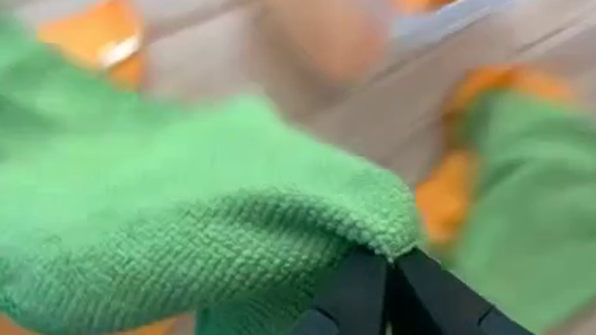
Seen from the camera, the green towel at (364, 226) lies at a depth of 97 mm.
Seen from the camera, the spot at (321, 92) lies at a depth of 386 mm.
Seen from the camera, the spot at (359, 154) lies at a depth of 380 mm.
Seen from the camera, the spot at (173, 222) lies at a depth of 114 mm.
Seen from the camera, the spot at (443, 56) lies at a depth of 421 mm.
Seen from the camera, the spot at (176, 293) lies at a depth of 110 mm.
